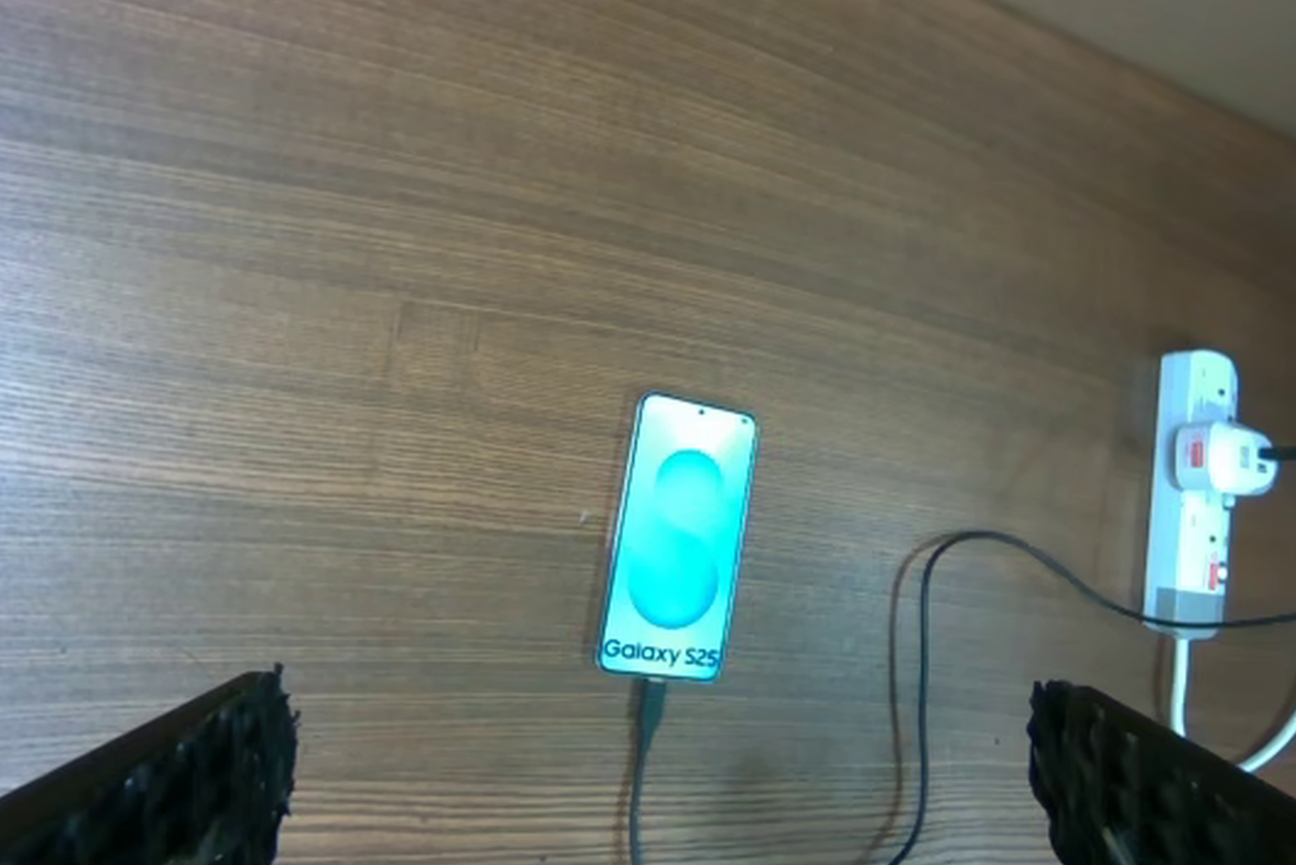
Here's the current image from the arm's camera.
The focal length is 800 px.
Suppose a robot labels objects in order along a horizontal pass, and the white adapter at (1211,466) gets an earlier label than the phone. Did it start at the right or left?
Right.

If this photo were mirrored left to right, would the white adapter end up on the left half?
Yes.

